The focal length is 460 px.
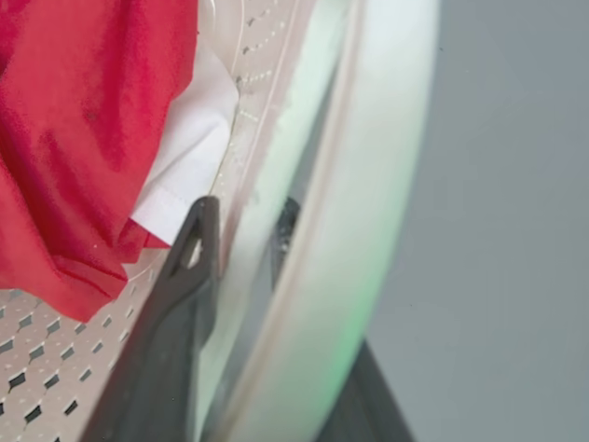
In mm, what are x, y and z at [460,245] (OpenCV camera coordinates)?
(128, 18, 383)

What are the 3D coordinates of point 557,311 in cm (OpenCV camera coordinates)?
(22.0, 7.5, 42.5)

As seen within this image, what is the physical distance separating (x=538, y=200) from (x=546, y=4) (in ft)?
0.630

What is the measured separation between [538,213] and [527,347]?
0.112 metres

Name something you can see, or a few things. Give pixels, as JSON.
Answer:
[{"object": "white cloth", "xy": [192, 150]}]

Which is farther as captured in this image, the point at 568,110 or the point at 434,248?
the point at 568,110

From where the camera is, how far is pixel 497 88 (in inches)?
17.47

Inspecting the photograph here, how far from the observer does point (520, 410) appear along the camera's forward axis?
41.4 centimetres

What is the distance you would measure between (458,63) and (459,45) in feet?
0.063

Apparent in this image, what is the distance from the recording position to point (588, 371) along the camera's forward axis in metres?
0.438

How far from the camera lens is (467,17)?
0.440m

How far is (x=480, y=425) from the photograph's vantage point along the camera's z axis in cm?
40.2

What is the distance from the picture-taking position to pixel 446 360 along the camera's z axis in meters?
0.391

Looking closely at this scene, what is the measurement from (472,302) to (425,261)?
55mm

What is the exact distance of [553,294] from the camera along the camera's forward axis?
1.390ft

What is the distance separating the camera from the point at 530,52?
0.451 meters
